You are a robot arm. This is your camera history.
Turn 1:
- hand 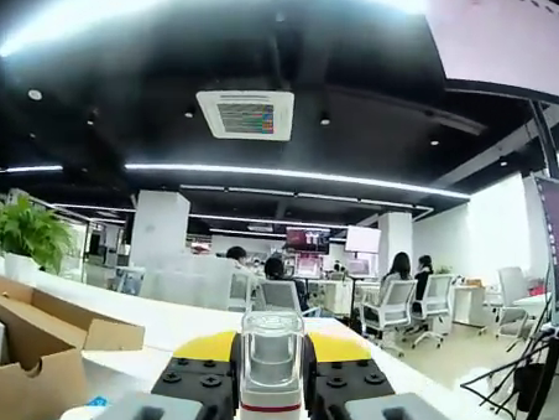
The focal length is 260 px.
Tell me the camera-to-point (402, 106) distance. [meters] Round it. The z-distance from the camera to point (402, 106) is 2.4 m.
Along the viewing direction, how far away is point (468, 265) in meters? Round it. The camera is separated from point (468, 265) by 3.9 m.
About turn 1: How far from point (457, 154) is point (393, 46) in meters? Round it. Point (393, 46) and point (457, 154) sit about 2.2 m from each other.
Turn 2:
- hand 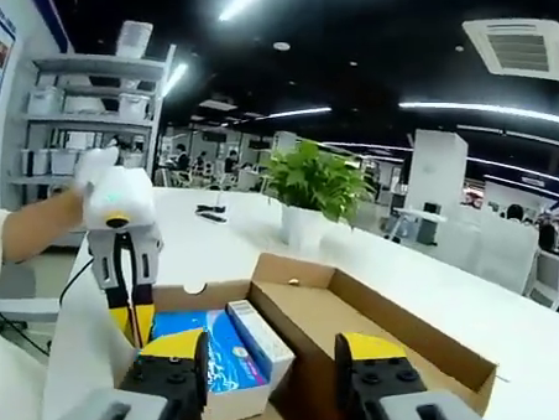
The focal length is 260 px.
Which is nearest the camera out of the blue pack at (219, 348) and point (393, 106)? When the blue pack at (219, 348) and point (393, 106) are compared by distance to the camera, the closer is the blue pack at (219, 348).
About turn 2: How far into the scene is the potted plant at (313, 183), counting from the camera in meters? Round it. Relative to the camera, the potted plant at (313, 183) sits at a depth of 0.7 m.
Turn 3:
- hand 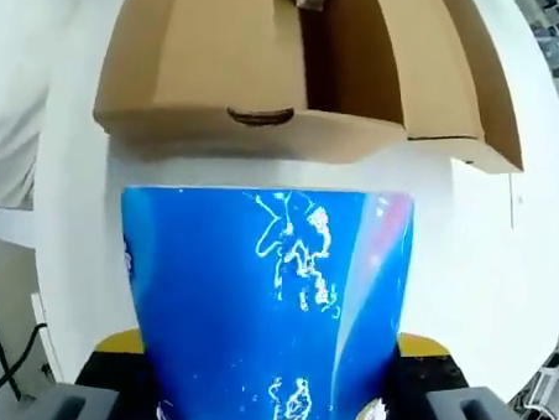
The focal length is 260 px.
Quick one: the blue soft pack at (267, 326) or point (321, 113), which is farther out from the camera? Out of point (321, 113) and the blue soft pack at (267, 326), the one further from the camera is point (321, 113).
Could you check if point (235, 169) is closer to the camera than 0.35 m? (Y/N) Y
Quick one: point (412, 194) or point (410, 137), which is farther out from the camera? Between point (410, 137) and point (412, 194), the more distant from the lens is point (412, 194).
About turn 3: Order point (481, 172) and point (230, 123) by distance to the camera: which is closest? Comparing point (481, 172) with point (230, 123), the nearer to the camera is point (230, 123).
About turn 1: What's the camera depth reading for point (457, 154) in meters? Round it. The distance between the lens and point (457, 154) is 3.1 m.
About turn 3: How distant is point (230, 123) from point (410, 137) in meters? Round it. A straight line from point (410, 137) to point (230, 123) would be 0.1 m long.
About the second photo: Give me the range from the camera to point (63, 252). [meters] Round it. Point (63, 252) lies at roughly 1.8 m from the camera.
